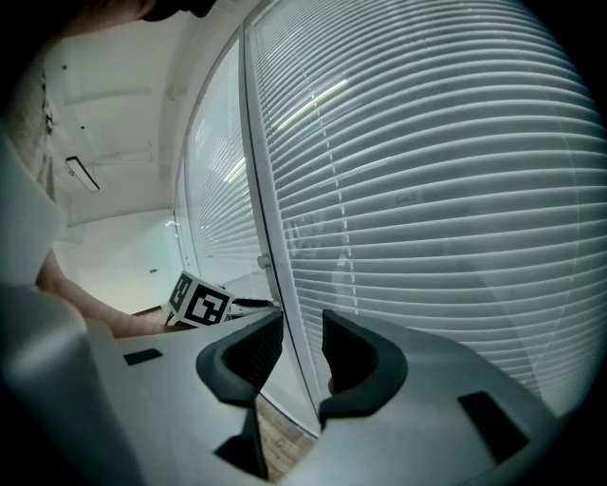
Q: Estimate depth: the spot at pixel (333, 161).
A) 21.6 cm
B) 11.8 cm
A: A
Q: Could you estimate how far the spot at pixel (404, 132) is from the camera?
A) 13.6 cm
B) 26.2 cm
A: A
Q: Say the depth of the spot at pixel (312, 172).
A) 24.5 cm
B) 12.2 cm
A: A
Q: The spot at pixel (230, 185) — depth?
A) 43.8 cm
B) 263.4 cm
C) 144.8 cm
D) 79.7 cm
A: A
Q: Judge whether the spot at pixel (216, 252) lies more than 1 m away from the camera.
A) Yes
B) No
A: B
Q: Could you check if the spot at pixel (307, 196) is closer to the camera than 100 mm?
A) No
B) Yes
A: A
